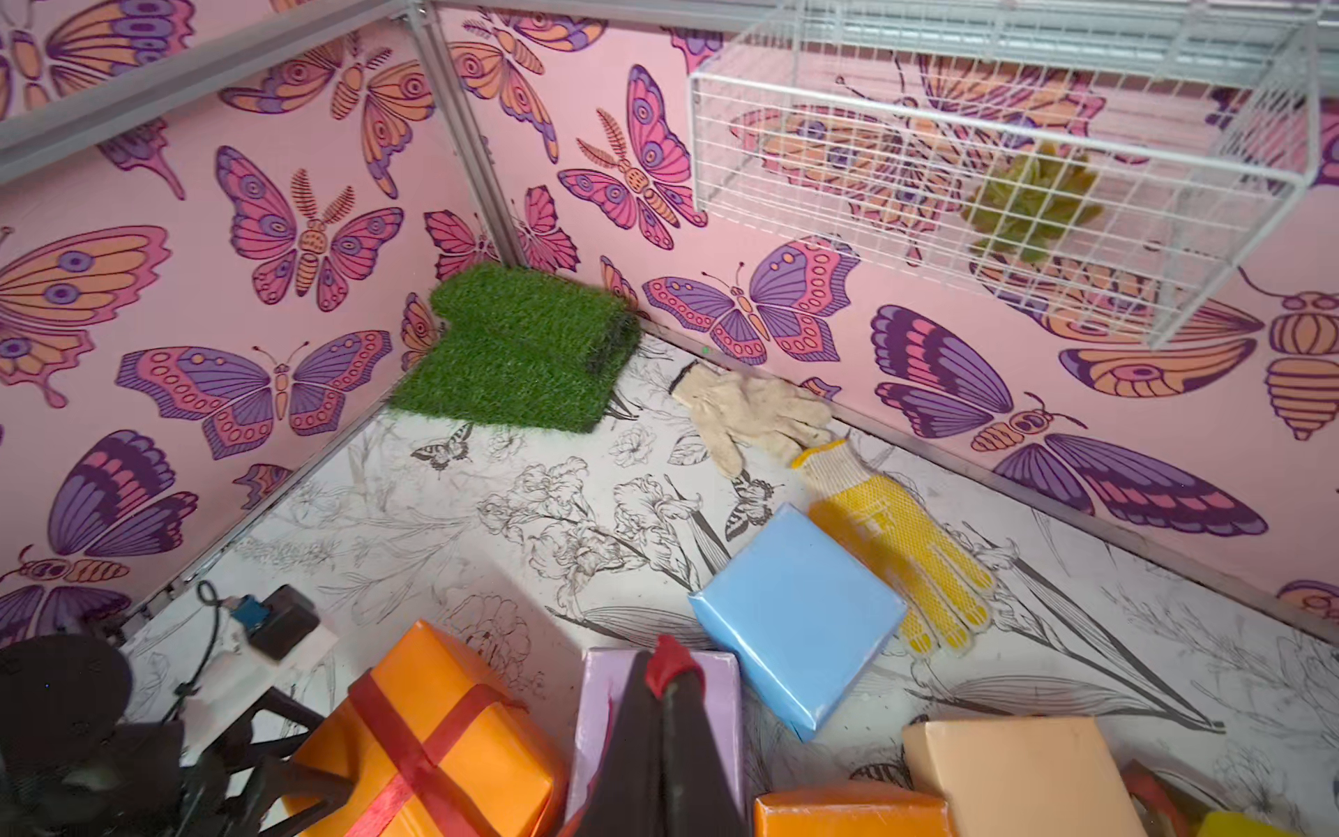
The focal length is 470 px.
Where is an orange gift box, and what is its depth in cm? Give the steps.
Location: (848, 809)
Opposite edges: (754, 808), (947, 808)
Size in pixels = 947 - 754 = 193 px
Physical size: about 13.2 cm
Distance from the camera = focal length * physical size / size in pixels = 470 * 13.2 / 193 = 32.1 cm
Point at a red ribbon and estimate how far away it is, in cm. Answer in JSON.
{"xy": [420, 780], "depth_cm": 34.1}
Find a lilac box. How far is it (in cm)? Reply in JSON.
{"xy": [607, 660], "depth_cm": 40.3}
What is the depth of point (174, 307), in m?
0.530
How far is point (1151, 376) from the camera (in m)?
0.402
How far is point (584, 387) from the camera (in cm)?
66.7
